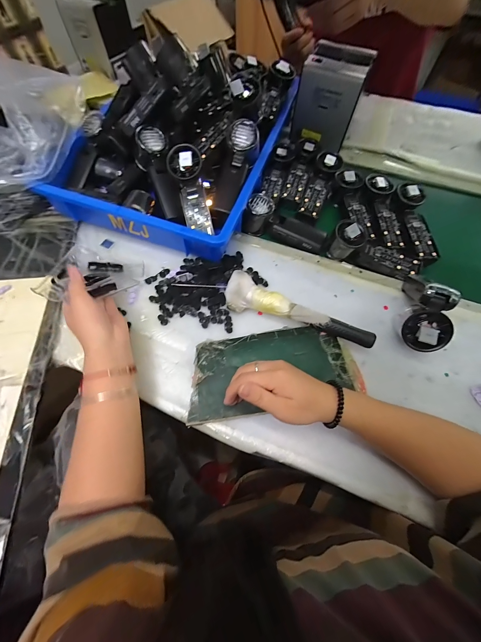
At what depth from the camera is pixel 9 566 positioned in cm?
26.5

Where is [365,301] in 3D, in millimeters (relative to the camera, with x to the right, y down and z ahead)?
(211, -33, 425)

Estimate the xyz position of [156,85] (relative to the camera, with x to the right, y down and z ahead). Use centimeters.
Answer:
(-14.1, -39.6, 42.5)

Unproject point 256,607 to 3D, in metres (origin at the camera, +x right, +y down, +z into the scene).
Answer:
(0.010, 0.188, 0.166)

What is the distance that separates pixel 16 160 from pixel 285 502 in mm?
717

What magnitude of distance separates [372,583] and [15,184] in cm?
65.9

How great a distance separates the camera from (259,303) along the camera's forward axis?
0.376 metres

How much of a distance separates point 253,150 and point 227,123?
0.221 ft

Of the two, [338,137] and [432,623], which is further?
[338,137]

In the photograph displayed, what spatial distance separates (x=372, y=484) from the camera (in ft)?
1.008

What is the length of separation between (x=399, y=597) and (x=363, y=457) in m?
0.142

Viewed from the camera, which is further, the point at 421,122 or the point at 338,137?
the point at 421,122

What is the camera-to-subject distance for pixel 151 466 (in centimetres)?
35.7

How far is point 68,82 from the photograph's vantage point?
1.419 feet

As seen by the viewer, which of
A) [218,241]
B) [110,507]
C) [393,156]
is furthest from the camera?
[393,156]

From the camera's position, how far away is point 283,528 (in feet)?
1.061

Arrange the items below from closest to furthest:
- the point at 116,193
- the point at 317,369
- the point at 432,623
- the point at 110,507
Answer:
the point at 432,623 < the point at 110,507 < the point at 317,369 < the point at 116,193

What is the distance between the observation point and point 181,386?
35.8 cm

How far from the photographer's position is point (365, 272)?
1.485 ft

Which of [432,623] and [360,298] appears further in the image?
[360,298]

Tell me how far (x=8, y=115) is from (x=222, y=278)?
0.395m

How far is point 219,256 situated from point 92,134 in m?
0.340

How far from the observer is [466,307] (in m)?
0.423
